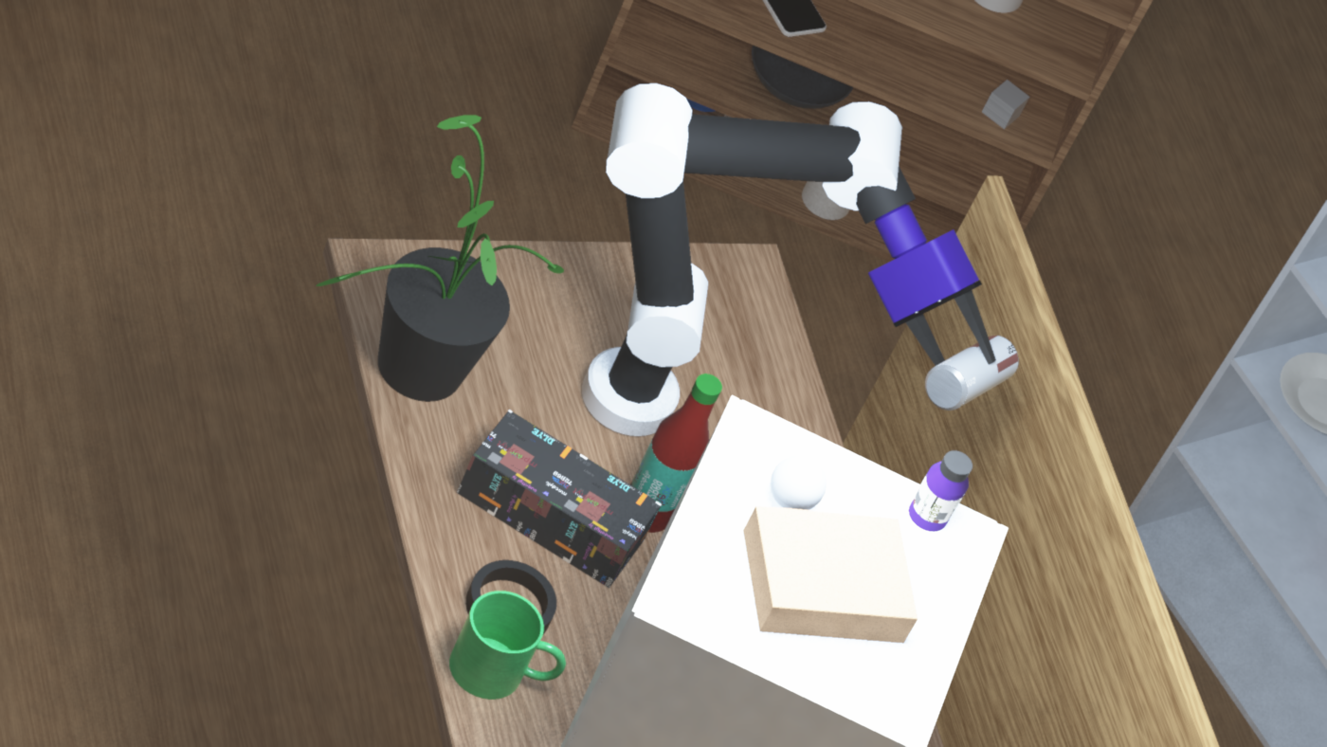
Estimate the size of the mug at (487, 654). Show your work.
Real size ≈ 11.1 cm
Edges: (452, 675), (542, 623)
Apparent size = √((542 − 452)² + (675 − 623)²) = 104 px
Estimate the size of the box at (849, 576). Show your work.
Real size ≈ 16.0 cm
Edges: (749, 568), (910, 581)
Apparent size = √((910 − 749)² + (581 − 568)²) = 162 px
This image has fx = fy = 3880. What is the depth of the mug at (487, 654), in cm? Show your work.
Distance = focal length × real size ÷ apparent size = 3880 × 11.1 ÷ 104 = 414.1 cm
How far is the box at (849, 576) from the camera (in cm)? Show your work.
Distance = focal length × real size ÷ apparent size = 3880 × 16.0 ÷ 162 = 383.2 cm
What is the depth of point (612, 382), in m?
4.44
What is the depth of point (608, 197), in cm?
593.3
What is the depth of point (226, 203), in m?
5.69
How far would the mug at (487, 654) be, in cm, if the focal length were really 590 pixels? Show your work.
Distance = focal length × real size ÷ apparent size = 590 × 11.1 ÷ 104 = 63.0 cm
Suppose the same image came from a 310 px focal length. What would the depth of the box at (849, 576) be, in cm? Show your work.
Distance = focal length × real size ÷ apparent size = 310 × 16.0 ÷ 162 = 30.6 cm
